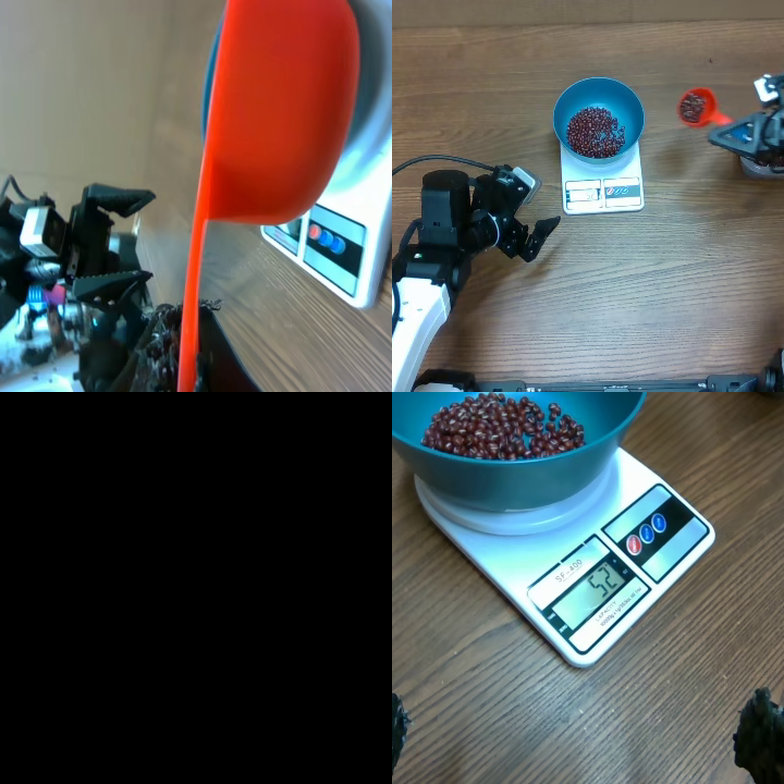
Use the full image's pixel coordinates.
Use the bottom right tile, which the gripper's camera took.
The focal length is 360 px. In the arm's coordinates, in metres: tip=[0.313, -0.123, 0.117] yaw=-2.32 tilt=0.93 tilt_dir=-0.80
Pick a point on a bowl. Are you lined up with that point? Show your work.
Bowl: pixel (502, 469)
Going straight down, the gripper lands at: (561, 744)
Error right in the picture ≈ -0.034 m
Error up in the picture ≈ 0.113 m
Picture right, in the arm's axes = (cos(yaw), sin(yaw)) = (cos(-2.32), sin(-2.32)) = (-0.681, -0.732)
Picture up, in the arm's axes = (-sin(yaw), cos(yaw)) = (0.732, -0.681)
Move = error right × picture right + error up × picture up = -0.034 × (-0.681, -0.732) + 0.113 × (0.732, -0.681) = (0.106, -0.052) m
New position = tip + move = (0.313, -0.123) + (0.106, -0.052) = (0.419, -0.175) m
Length of the move = √(0.106² + (-0.052)²) = 0.118 m
Lined up (within 0.02 m)? 0.118 ≥ 0.02, so no
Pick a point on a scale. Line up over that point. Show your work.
Scale: pixel (621, 577)
Going straight down, the gripper lands at: (561, 744)
Error right in the picture ≈ 0.036 m
Error up in the picture ≈ 0.103 m
Picture right, in the arm's axes = (cos(yaw), sin(yaw)) = (cos(-2.32), sin(-2.32)) = (-0.681, -0.732)
Picture up, in the arm's axes = (-sin(yaw), cos(yaw)) = (0.732, -0.681)
Move = error right × picture right + error up × picture up = 0.036 × (-0.681, -0.732) + 0.103 × (0.732, -0.681) = (0.051, -0.096) m
New position = tip + move = (0.313, -0.123) + (0.051, -0.096) = (0.364, -0.219) m
Length of the move = √(0.051² + (-0.096)²) = 0.109 m
Lined up before the move (within 0.02 m)? 0.109 ≥ 0.02, so no
